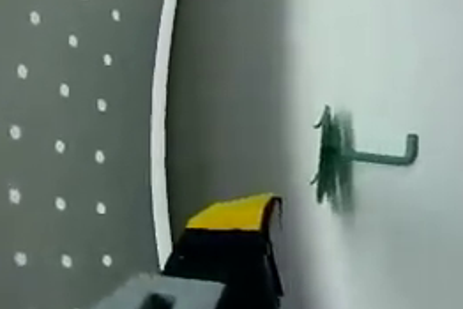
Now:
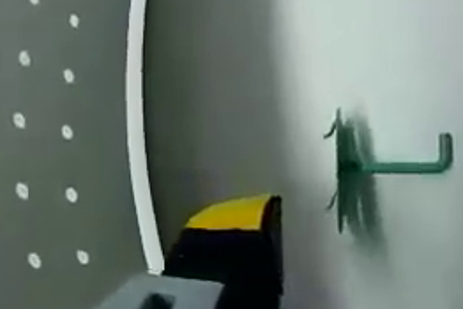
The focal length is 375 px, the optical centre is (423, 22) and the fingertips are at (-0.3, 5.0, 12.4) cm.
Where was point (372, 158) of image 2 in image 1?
[352, 149]
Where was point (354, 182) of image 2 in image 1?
[333, 165]
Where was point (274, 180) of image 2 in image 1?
[277, 183]
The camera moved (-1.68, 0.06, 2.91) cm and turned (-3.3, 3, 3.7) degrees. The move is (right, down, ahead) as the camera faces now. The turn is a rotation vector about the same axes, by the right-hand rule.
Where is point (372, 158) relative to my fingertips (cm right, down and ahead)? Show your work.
In image 1: (352, 149)
Lens distortion: small
With the camera's turn undone = (352, 149) rotated by (3.3, -3, -3.7) degrees = (341, 131)
Shift in x = 341 - 372 = -31 px
Pixels from centre = 341 - 423 = -82 px
Depth = (focal length * move right - pixels from centre * move ahead) / shift = (375 * (-1.68) - (-82) * 2.91) / (-31) = (-630 - (-238.62)) / (-31) = -391.38 / (-31) = 12.6 cm
Right of the camera: about -1.8 cm
Down from the camera: about 4.8 cm
Offset = (right, down, depth) - fingertips = (-1.8, 4.8, 12.6) - (-0.3, 5.0, 12.4) = (-1.5, -0.2, 0.2) cm
Would the fingertips close on that exact spot? yes
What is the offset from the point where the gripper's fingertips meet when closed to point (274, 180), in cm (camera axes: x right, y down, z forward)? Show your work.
In image 1: (277, 183)
Lens distortion: too large to triangulate
Estimated depth: about 13.4 cm
Right of the camera: about -6.1 cm
Down from the camera: about 6.4 cm
Offset = (right, down, depth) - fingertips = (-6.1, 6.4, 13.4) - (-0.3, 5.0, 12.4) = (-5.8, 1.4, 1.0) cm
Would the fingertips close on that exact spot? no
